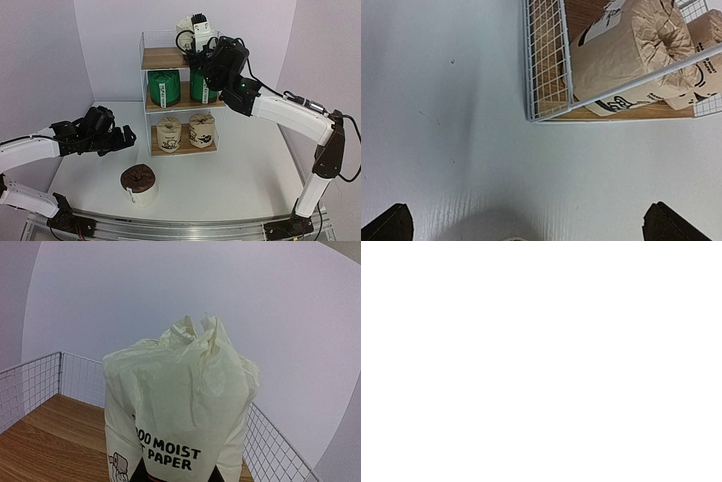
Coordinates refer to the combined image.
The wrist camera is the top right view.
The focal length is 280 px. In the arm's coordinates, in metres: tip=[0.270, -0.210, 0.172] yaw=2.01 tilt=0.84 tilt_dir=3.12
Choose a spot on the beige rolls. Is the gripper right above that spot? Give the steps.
Beige rolls: pixel (626, 50)
Where the gripper would land: (447, 184)
Error right in the picture ≈ 0.114 m
Error up in the picture ≈ 0.111 m
Picture right, in the arm's axes = (cos(yaw), sin(yaw)) = (cos(2.01), sin(2.01)) = (-0.425, 0.905)
Picture up, in the arm's axes = (-sin(yaw), cos(yaw)) = (-0.905, -0.425)
Move = error right * picture right + error up * picture up = 0.114 * (-0.425, 0.905) + 0.111 * (-0.905, -0.425) = (-0.149, 0.056) m
Goal = tip + move = (0.270, -0.210) + (-0.149, 0.056) = (0.121, -0.154) m
Distance to move = sqrt((-0.149)^2 + 0.056^2) = 0.159 m
Lined up (within 0.02 m)? 0.159 >= 0.02, so no
